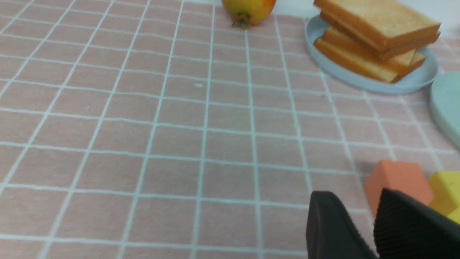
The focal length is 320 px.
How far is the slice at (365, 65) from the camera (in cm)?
39.4
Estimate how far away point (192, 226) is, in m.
0.226
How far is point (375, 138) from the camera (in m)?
0.333
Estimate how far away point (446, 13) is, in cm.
54.5
